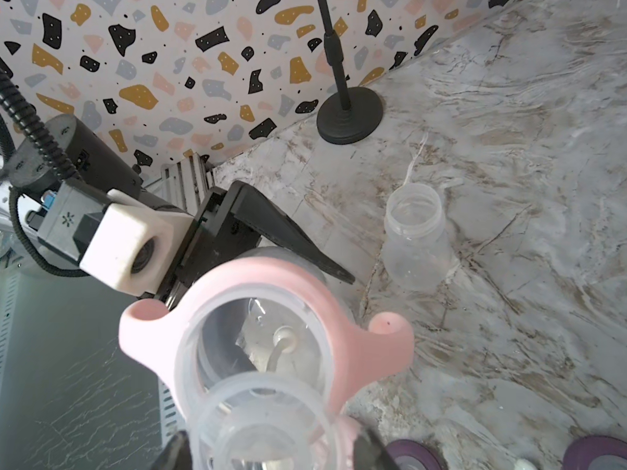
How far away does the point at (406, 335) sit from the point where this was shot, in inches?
6.2 in
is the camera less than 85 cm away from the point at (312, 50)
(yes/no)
Yes
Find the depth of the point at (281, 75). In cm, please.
66.8 cm
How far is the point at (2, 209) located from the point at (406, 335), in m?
0.382 m
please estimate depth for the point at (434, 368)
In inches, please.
16.4 in
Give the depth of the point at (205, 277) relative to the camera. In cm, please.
12.3 cm
